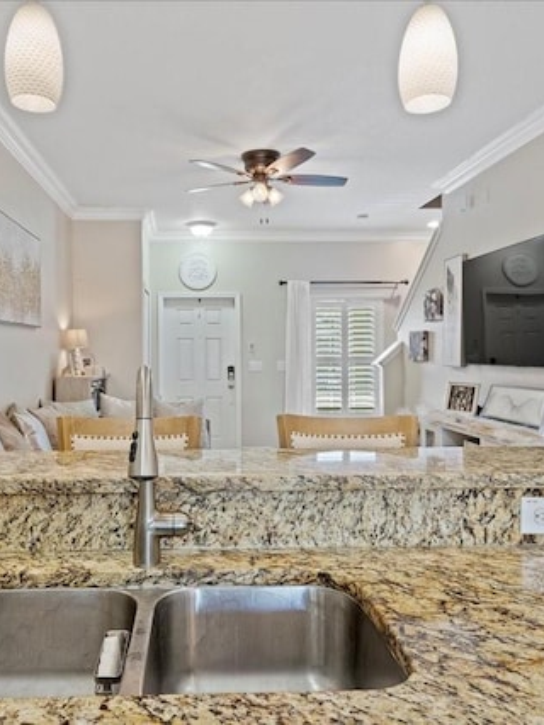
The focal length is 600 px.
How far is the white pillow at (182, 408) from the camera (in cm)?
434.8
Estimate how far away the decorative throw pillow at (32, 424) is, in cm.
351.6
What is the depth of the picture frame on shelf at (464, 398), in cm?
443.4
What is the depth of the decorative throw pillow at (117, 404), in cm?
477.7
